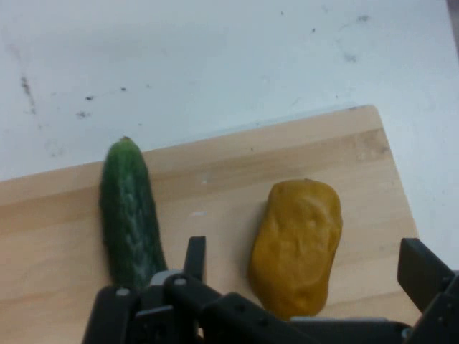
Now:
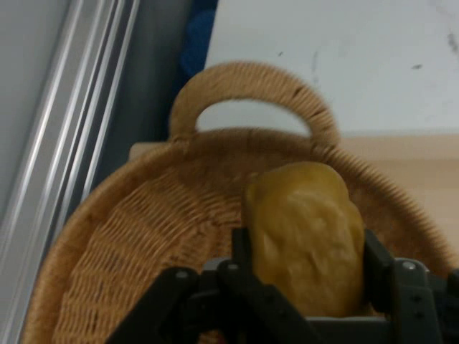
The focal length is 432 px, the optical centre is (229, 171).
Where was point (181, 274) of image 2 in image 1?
on the gripper
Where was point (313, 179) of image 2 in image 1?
moved
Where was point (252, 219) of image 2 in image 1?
moved
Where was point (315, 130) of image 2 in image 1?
out of view
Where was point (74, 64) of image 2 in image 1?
out of view
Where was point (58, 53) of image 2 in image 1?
out of view
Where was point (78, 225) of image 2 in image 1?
out of view
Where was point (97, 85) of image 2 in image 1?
out of view
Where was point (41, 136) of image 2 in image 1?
out of view
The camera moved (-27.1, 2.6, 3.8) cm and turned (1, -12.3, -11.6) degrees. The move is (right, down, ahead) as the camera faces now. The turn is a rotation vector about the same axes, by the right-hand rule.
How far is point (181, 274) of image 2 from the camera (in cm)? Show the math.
In image 1: it moves with the camera, so can't triangulate
Estimated depth: about 13.0 cm
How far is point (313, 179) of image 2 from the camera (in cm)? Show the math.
In image 1: it moved, so can't triangulate
Estimated depth: about 16.1 cm
